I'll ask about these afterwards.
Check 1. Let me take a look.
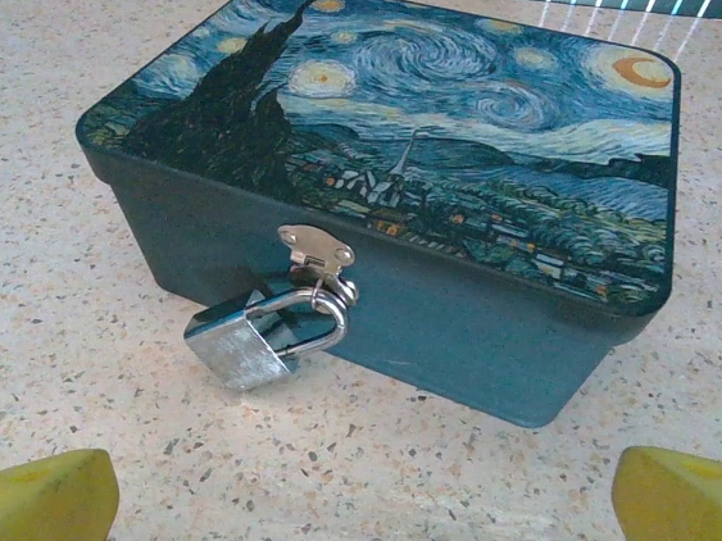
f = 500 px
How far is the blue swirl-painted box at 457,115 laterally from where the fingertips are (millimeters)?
Taken left-right from the claw, the blue swirl-painted box at 457,115 is located 30 millimeters right.
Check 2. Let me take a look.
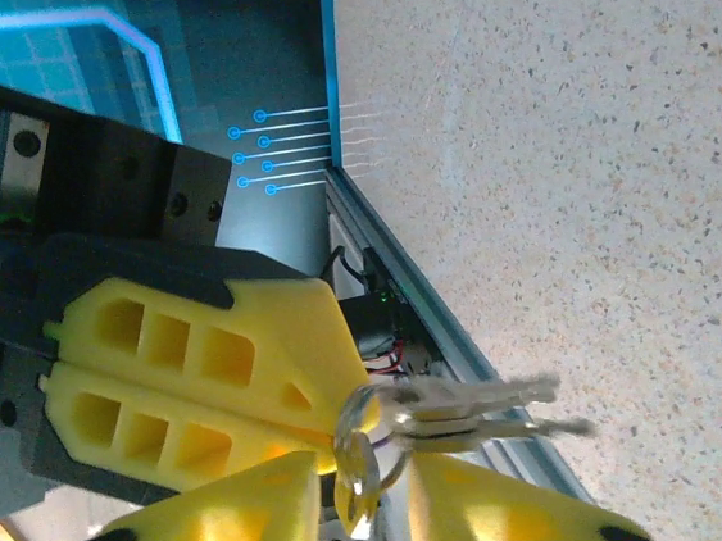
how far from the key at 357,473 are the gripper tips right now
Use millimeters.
The separation between the fingertips and the key at 357,473 measures 8 millimeters.
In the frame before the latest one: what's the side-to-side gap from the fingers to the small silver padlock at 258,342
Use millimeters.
The left/right displacement of the small silver padlock at 258,342 relative to the tool tip is 33 millimeters left.
